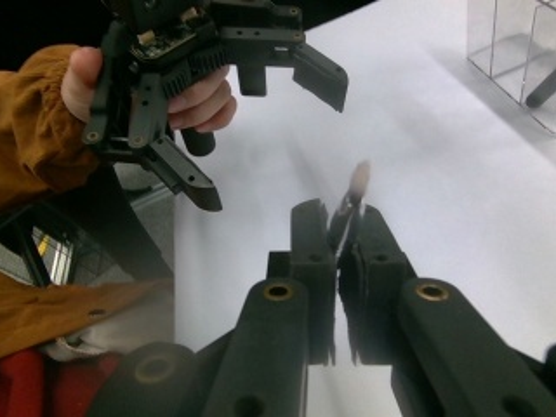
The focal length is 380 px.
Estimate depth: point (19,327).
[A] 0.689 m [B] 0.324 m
B
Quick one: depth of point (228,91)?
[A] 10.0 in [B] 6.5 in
A
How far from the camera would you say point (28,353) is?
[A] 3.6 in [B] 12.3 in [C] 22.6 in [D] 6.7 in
B
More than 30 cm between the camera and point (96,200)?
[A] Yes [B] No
A
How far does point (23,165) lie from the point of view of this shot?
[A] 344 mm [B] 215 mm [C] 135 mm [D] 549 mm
A
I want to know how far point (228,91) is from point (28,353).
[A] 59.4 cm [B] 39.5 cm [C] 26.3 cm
C
